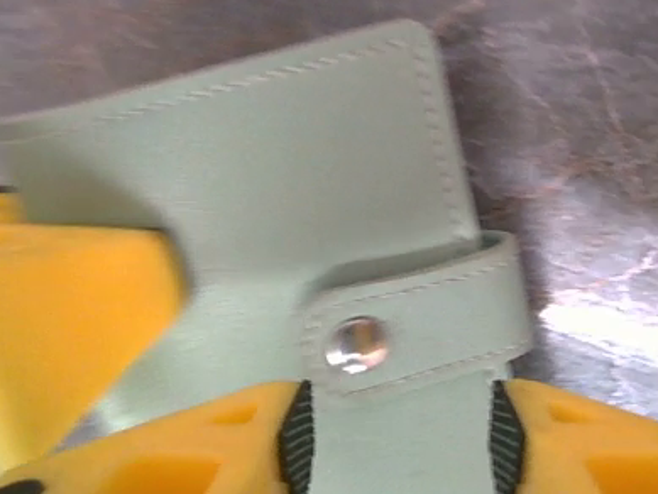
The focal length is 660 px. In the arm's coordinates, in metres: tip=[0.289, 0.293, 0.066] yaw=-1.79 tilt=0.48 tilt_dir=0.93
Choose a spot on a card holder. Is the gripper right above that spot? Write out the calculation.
Card holder: pixel (274, 141)
Where the gripper would land: (468, 321)
Gap right in the picture ≈ -0.031 m
Gap up in the picture ≈ 0.032 m
Picture right, in the arm's axes = (cos(yaw), sin(yaw)) = (cos(-1.79), sin(-1.79)) = (-0.217, -0.976)
Picture up, in the arm's axes = (-sin(yaw), cos(yaw)) = (0.976, -0.217)
Move = gap right × picture right + gap up × picture up = -0.031 × (-0.217, -0.976) + 0.032 × (0.976, -0.217) = (0.038, 0.023) m
Target = tip + move = (0.289, 0.293) + (0.038, 0.023) = (0.327, 0.316) m
Length of the move = √(0.038² + 0.023²) = 0.044 m
Lined up (within 0.02 m)? 0.044 ≥ 0.02, so no
